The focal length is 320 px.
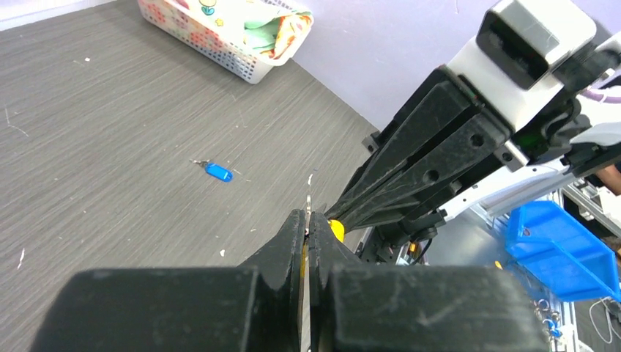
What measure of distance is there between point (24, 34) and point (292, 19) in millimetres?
477

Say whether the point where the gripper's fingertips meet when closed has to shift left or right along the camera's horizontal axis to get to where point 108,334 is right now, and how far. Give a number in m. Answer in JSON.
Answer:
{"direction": "left", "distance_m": 0.017}

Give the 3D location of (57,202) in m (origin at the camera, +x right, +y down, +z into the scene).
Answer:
(-0.344, 0.033, 0.426)

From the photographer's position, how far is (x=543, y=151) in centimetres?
26.0

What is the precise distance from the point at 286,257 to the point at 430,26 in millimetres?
724

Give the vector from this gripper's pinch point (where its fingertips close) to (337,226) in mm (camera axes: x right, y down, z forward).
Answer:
(19, 12, 50)

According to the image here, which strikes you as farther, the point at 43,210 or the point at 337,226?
the point at 43,210

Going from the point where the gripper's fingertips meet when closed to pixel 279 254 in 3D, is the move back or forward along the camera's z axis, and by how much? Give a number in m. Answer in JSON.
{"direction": "back", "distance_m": 0.059}

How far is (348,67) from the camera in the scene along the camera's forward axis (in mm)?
801

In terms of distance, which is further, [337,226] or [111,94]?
[111,94]

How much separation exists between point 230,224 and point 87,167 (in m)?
0.226

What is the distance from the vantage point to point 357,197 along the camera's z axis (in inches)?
7.96

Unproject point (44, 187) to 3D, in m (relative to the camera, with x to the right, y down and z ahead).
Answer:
(-0.364, 0.013, 0.428)

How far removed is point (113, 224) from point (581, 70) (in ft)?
1.689

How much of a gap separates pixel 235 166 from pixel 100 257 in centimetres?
25.1

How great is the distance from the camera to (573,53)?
0.145m

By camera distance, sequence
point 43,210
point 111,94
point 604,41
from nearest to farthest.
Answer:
point 604,41 → point 43,210 → point 111,94

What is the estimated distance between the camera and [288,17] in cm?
67.1

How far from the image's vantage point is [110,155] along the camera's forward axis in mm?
490

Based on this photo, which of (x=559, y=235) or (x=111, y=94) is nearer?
(x=111, y=94)

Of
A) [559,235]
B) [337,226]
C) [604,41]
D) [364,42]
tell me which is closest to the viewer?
[604,41]

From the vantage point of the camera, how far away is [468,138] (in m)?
0.180

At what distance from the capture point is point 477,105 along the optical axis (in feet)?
0.591

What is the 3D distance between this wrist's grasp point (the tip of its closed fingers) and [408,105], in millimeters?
113

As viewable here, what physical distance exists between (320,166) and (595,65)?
54.2cm

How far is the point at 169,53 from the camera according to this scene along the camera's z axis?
64.9 cm

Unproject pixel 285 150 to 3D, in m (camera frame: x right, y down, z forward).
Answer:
(-0.052, -0.056, 0.654)
